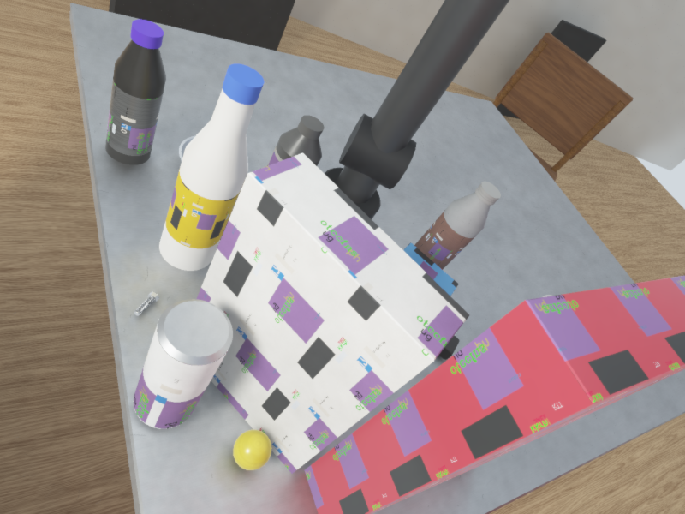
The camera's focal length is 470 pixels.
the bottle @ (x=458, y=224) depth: 24.3 inches
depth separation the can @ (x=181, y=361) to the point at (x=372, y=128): 11.0 inches
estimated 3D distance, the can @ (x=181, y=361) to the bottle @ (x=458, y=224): 16.3 inches
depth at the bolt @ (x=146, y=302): 18.3 inches
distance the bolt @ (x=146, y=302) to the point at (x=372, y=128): 13.4 inches
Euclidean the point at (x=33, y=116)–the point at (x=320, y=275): 66.3 inches
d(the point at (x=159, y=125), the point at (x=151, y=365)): 16.2 inches
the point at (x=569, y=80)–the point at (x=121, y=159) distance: 72.6 inches
